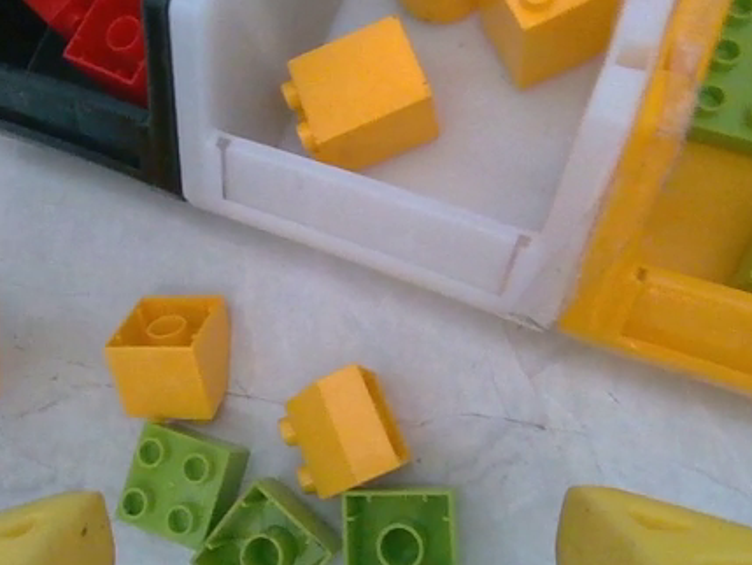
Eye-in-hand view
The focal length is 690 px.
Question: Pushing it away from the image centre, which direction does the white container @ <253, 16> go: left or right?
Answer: Left.

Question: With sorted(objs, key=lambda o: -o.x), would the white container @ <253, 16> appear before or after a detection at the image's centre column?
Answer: After.

